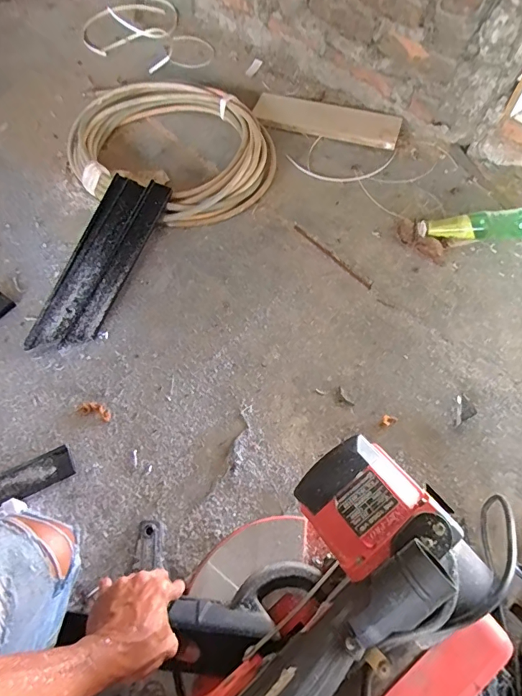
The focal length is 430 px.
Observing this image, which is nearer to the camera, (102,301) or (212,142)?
(102,301)

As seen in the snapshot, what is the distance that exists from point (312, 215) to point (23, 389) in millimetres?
636

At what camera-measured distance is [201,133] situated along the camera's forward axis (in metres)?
1.007

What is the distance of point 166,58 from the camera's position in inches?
42.24

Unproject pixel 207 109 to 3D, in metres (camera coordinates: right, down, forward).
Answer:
(-0.126, -0.564, 1.029)

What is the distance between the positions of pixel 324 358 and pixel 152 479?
1.148 feet

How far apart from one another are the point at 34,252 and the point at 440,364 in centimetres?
79.6

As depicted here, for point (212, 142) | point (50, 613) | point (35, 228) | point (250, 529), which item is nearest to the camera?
point (50, 613)

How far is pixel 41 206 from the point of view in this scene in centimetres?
88.9

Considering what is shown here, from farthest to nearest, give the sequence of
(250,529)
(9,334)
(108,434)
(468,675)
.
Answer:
1. (9,334)
2. (108,434)
3. (250,529)
4. (468,675)

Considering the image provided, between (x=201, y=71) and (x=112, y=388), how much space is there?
0.831 meters

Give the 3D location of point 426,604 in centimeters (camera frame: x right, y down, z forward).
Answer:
(12.1, 18.7, 31.7)

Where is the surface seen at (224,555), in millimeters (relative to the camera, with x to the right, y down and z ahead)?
(-47, 268, 562)

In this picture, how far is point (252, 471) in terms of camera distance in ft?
2.226

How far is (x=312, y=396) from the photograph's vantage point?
737 millimetres

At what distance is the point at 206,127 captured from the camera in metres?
1.024

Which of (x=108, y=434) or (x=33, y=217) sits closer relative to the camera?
(x=108, y=434)

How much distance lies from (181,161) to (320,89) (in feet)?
1.354

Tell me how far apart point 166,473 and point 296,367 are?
278mm

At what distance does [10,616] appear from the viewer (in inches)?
16.02

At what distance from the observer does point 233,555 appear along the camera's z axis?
56.2 cm

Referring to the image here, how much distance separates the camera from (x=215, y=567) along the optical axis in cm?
55.3

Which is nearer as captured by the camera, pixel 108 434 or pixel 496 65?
pixel 108 434
